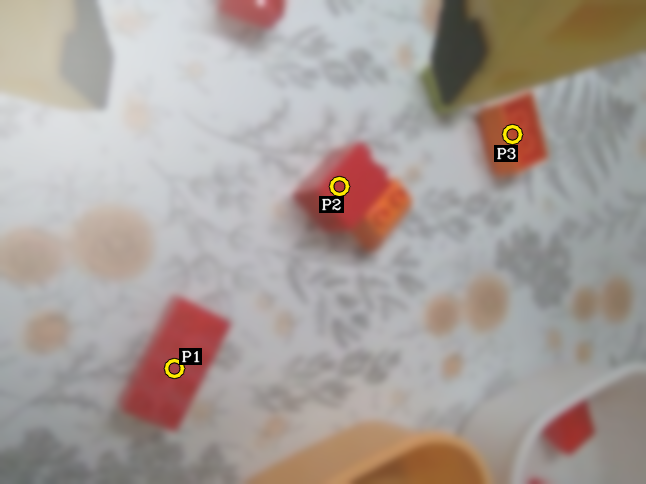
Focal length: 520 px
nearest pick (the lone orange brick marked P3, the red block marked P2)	the red block
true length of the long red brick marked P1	0.064 metres
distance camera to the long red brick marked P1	0.264 metres
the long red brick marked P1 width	0.034 metres
